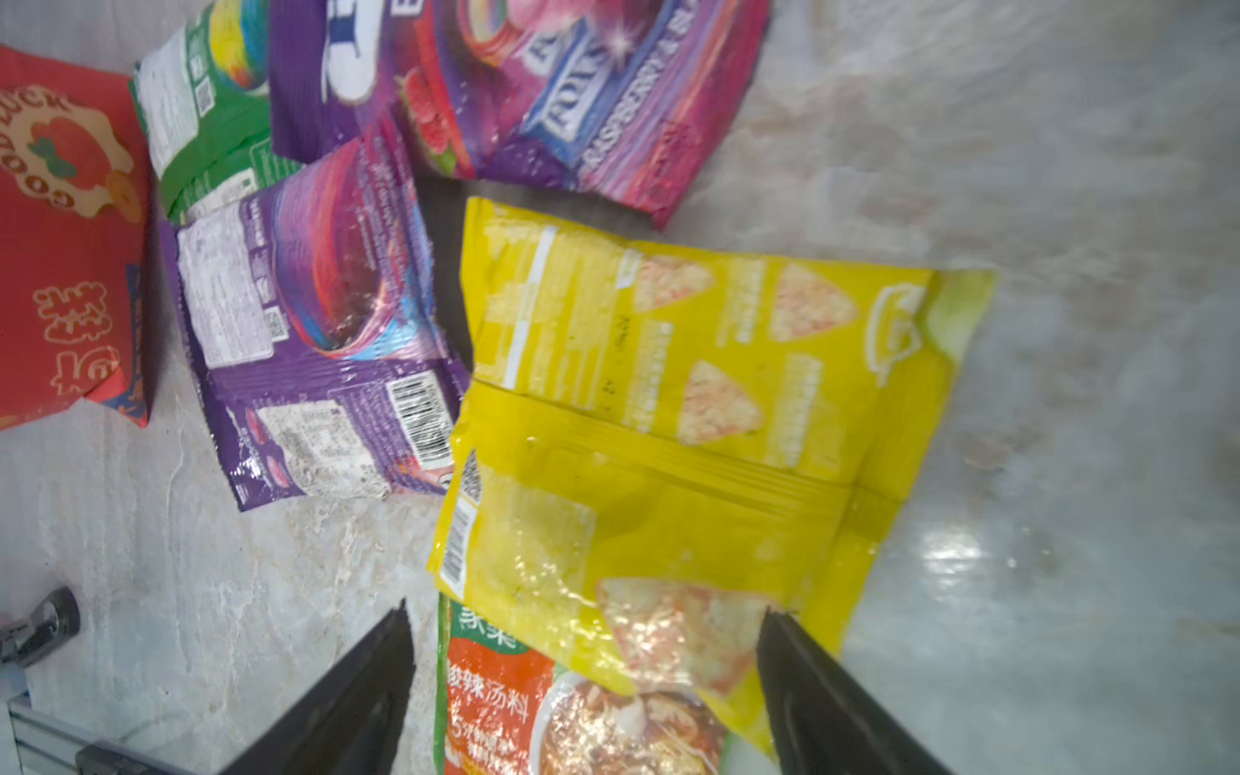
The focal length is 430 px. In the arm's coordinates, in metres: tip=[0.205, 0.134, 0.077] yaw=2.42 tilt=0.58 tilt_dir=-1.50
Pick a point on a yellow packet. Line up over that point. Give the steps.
Yellow packet: at (704, 405)
Going straight down, the gripper lands at: (616, 588)
Error right in the image: about 0.021 m
Error up in the image: about 0.045 m
Image right, in the arm's axes = (cos(yaw), sin(yaw)) = (cos(2.42), sin(2.42)) = (-0.751, 0.661)
Image up, in the arm's axes = (-sin(yaw), cos(yaw)) = (-0.661, -0.751)
Move = error right * image right + error up * image up = 0.021 * (-0.751, 0.661) + 0.045 * (-0.661, -0.751) = (-0.046, -0.020) m
Goal = tip + move = (0.205, 0.134) + (-0.046, -0.020) = (0.159, 0.114) m
Length of the move = sqrt((-0.046)^2 + (-0.020)^2) = 0.050 m
Lined up already (within 0.02 m)? 0.050 >= 0.02, so no
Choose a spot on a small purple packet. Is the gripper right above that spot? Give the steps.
Small purple packet: at (329, 372)
Going straight down, the gripper lands at: (616, 588)
Error right in the image: about -0.117 m
Error up in the image: about 0.051 m
Image right, in the arm's axes = (cos(yaw), sin(yaw)) = (cos(2.42), sin(2.42)) = (-0.751, 0.661)
Image up, in the arm's axes = (-sin(yaw), cos(yaw)) = (-0.661, -0.751)
Move = error right * image right + error up * image up = -0.117 * (-0.751, 0.661) + 0.051 * (-0.661, -0.751) = (0.054, -0.116) m
Goal = tip + move = (0.205, 0.134) + (0.054, -0.116) = (0.259, 0.018) m
Length of the move = sqrt(0.054^2 + (-0.116)^2) = 0.128 m
Lined up (within 0.02 m)? 0.128 >= 0.02, so no
